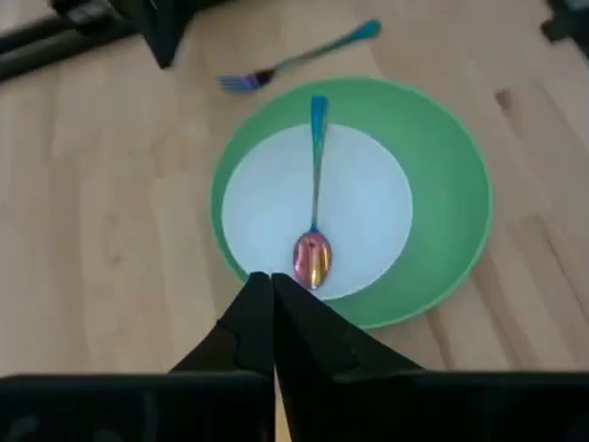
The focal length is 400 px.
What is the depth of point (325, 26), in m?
0.484
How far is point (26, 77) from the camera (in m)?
0.574
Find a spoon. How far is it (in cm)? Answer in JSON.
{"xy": [313, 249], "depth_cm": 36.6}
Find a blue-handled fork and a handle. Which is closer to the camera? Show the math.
Blue-handled fork: at (237, 84), depth ≈ 47.7 cm
Handle: at (319, 104), depth ≈ 36.6 cm
Compare the depths: 36.6 < 47.7
Closer to the camera: handle
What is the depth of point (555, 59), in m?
0.402
